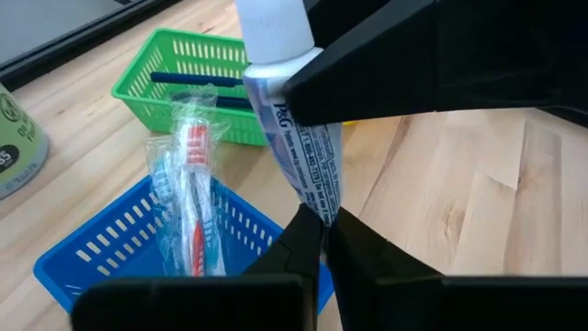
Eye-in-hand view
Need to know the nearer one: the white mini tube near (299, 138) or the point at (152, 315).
The point at (152, 315)

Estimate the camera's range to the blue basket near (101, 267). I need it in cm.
About 21.1 cm

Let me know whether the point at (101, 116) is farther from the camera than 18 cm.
Yes

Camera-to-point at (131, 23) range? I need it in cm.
About 41.2 cm

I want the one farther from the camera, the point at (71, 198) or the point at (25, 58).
The point at (25, 58)

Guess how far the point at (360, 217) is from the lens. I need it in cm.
About 27.9 cm

